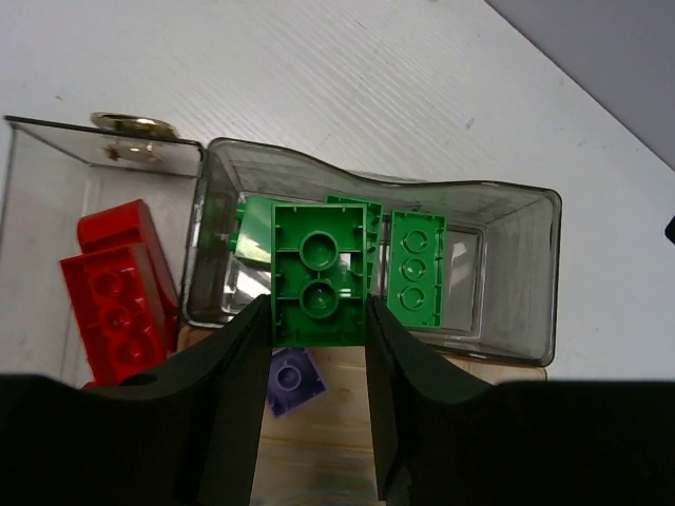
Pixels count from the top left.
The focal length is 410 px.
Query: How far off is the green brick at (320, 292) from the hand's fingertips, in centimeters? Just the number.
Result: 0.9
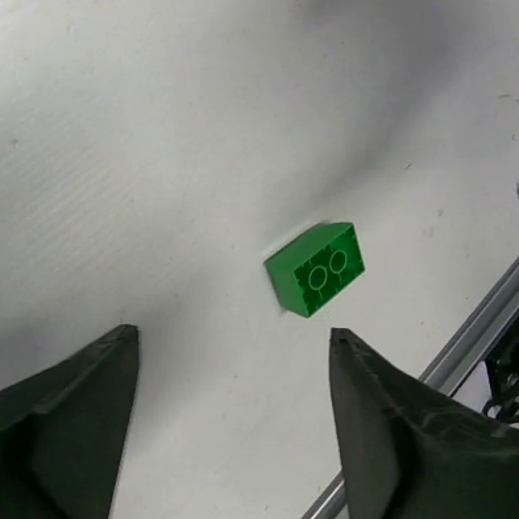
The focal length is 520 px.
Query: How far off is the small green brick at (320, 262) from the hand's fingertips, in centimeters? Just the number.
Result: 12.9
